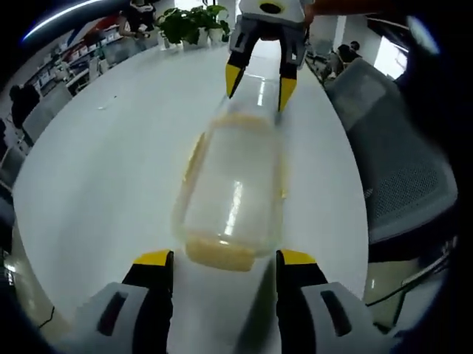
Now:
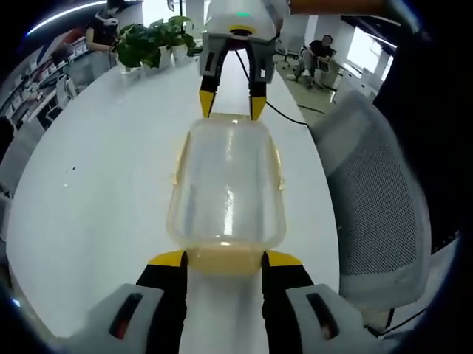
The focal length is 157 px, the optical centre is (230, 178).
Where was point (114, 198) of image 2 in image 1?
[152, 104]
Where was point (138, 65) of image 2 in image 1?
[178, 42]
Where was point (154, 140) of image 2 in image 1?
[194, 78]
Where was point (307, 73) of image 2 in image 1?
[333, 75]
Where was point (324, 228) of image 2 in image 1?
[339, 143]
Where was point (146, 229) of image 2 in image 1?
[177, 117]
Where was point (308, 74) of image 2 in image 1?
[334, 76]
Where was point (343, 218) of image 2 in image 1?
[358, 149]
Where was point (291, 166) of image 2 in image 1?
[307, 101]
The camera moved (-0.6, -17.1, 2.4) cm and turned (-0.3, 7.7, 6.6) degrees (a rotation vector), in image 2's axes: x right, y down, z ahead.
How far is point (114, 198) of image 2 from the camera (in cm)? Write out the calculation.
Match in image 1: (152, 104)
Lens distortion: too large to triangulate
Depth ≈ 22.5 cm
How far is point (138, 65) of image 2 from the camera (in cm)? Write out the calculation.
Match in image 1: (178, 42)
Lens distortion: too large to triangulate
Depth ≈ 48.6 cm
